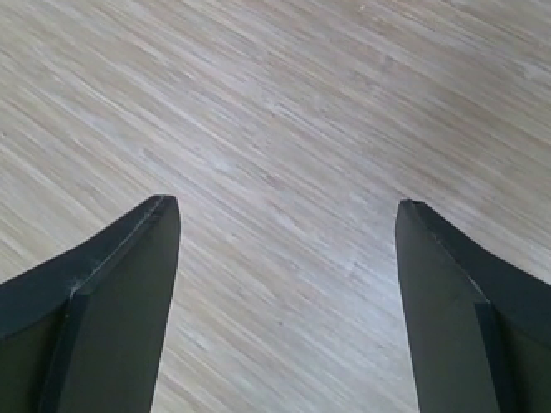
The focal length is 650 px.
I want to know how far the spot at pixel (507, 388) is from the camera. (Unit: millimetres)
Around 77mm.
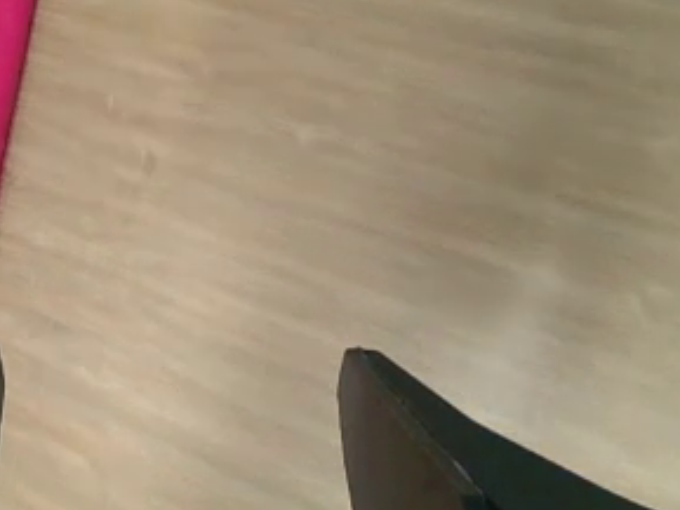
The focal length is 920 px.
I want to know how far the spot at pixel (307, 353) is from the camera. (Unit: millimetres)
Around 290mm.
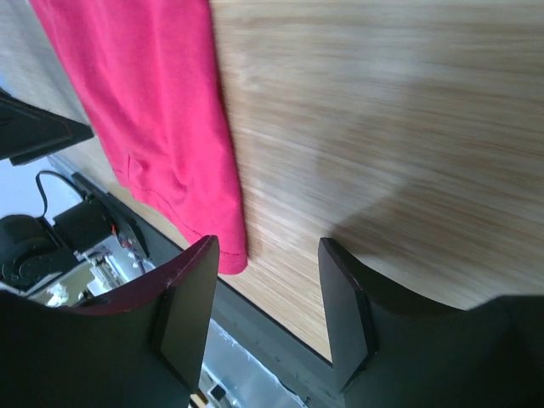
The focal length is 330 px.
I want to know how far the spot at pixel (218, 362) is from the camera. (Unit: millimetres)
Around 556mm.
